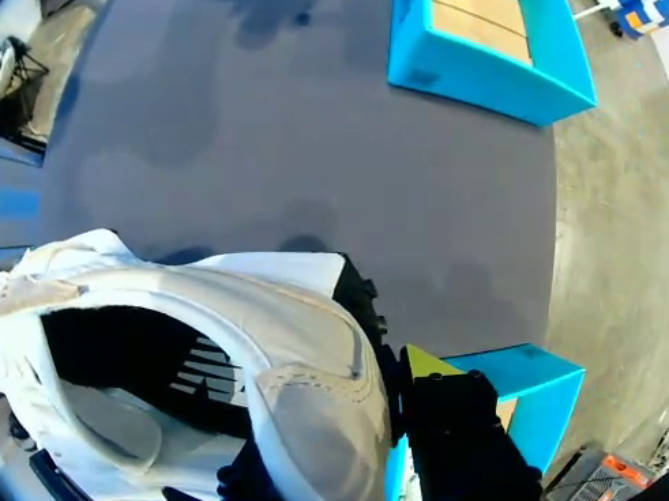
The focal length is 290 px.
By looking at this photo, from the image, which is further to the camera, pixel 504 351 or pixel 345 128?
pixel 504 351

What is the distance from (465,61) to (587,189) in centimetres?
177.8

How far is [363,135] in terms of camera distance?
36.5 cm

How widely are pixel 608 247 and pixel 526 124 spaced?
6.049ft

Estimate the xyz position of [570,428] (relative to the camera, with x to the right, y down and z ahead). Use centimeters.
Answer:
(188.5, 156.7, 144.1)

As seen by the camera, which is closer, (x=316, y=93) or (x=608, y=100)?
(x=316, y=93)

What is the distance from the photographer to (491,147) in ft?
1.255

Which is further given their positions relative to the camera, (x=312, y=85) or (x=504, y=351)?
(x=504, y=351)

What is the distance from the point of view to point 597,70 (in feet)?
4.000

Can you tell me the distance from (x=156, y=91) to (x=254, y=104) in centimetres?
17.5

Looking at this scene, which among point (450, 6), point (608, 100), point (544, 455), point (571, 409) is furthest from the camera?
point (608, 100)

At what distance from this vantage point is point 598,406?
147.0 cm

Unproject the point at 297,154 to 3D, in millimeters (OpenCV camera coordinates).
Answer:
(-51, -124, 359)

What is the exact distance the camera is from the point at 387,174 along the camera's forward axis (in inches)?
14.63

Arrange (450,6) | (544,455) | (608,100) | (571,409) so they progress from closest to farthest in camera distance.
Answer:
(571,409), (544,455), (450,6), (608,100)

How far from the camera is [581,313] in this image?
133.8 centimetres

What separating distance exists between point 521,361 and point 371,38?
55.7 cm

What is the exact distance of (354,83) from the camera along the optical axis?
0.357m

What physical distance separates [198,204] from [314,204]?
15.9 cm

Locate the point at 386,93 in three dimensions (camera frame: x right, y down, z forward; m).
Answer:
(0.067, -0.226, 0.362)

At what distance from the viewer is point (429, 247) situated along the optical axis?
38.4 cm

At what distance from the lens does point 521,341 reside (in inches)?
16.24

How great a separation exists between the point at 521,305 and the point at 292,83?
506 mm
